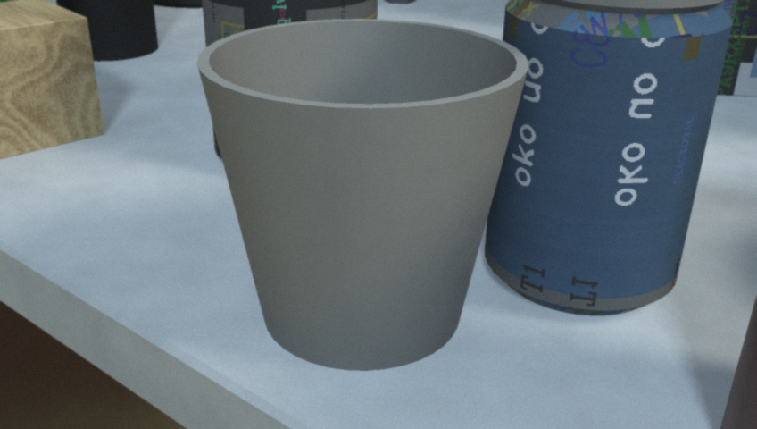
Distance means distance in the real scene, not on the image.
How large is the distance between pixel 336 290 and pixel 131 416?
1.02 meters

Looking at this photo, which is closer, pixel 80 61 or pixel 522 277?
pixel 522 277

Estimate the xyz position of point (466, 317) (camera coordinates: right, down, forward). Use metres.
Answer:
(0.027, 0.032, 0.243)

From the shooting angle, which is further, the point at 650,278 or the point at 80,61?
the point at 80,61

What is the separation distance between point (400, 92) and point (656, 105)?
0.08 m

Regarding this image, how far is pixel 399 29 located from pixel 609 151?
0.252 ft

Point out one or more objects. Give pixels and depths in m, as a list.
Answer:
- cup (361, 177): 0.181 m

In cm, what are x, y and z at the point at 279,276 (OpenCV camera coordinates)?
(-2.6, 1.7, 20.8)

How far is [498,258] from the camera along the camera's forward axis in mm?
251

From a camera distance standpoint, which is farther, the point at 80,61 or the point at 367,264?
the point at 80,61

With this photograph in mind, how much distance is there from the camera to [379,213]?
0.613ft

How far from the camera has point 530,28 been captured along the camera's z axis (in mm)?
214

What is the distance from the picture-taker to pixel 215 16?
12.21 inches

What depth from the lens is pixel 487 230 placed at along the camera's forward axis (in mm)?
260

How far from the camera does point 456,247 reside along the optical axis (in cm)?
20.5

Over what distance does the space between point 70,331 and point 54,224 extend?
0.161 ft

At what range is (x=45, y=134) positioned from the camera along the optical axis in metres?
0.36

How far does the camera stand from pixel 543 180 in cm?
22.6
